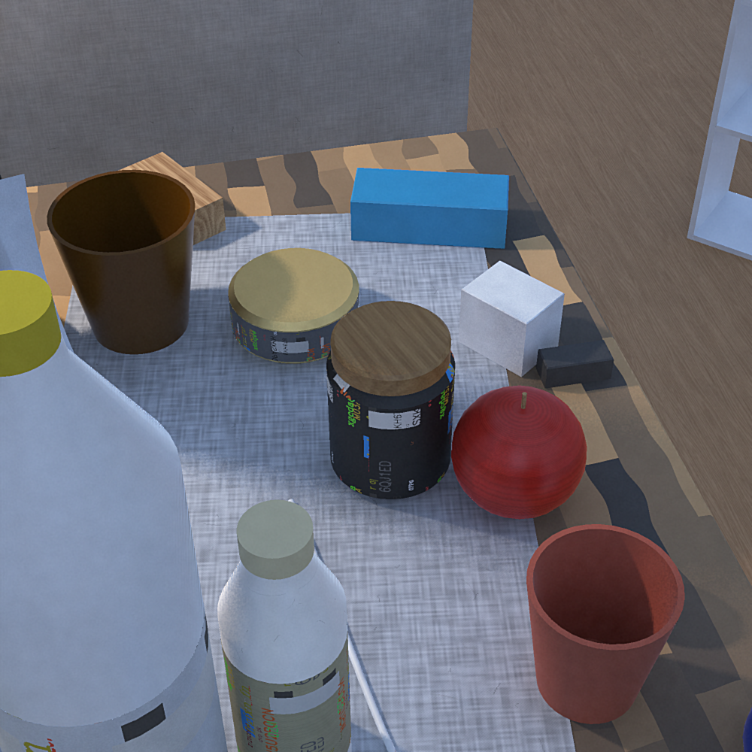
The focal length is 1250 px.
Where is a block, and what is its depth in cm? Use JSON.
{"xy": [429, 207], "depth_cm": 87.6}
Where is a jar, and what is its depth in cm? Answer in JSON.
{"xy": [390, 399], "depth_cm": 66.5}
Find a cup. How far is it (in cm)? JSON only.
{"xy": [131, 282], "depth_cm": 76.2}
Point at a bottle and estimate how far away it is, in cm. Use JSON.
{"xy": [285, 638], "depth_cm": 50.2}
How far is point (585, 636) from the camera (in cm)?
64.5
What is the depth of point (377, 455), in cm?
69.0
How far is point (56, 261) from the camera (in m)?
0.888
